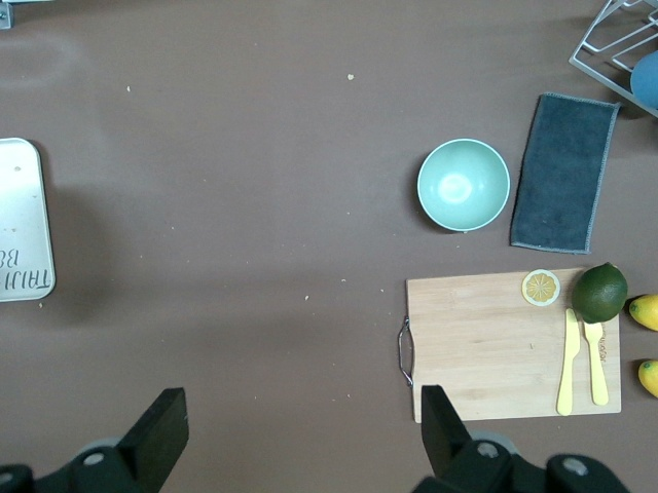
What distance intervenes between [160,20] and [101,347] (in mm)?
546

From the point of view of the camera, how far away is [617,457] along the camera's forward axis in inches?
25.34

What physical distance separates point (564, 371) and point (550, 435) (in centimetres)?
11.4

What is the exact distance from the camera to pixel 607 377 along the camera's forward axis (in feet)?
2.06

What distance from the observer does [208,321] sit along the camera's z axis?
658mm

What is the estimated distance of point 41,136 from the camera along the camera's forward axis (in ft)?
2.12

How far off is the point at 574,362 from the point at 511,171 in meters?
0.32

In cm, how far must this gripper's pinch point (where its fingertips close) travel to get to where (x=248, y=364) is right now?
53.0

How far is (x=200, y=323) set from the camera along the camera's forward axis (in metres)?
0.66

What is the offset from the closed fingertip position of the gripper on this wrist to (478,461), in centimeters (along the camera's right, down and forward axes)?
(4.8, -0.6, -6.4)

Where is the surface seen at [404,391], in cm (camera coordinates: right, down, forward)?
(12.1, 23.7, 65.3)

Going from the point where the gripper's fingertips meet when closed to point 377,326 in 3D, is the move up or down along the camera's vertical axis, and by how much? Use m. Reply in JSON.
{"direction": "down", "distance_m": 0.067}

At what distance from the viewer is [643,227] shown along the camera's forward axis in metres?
0.62

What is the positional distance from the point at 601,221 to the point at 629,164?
9.6cm

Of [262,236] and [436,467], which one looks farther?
[262,236]

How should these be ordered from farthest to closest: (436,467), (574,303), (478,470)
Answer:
(574,303), (436,467), (478,470)

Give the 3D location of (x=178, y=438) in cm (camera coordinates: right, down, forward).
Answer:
(-5.4, 6.8, 14.1)

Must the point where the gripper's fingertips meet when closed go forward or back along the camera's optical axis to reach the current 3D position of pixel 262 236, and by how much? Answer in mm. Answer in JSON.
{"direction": "forward", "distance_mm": 481}

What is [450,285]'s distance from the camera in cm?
62.6

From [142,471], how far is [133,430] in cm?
1.2

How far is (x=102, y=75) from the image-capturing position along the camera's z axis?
0.64 meters

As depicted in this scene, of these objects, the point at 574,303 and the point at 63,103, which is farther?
the point at 63,103

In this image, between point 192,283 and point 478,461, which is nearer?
point 478,461

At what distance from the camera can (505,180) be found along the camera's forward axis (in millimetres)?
578

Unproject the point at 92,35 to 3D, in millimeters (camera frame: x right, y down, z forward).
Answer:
(-383, -341, 631)

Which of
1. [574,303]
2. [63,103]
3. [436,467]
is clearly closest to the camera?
[436,467]

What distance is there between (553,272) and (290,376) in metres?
0.45
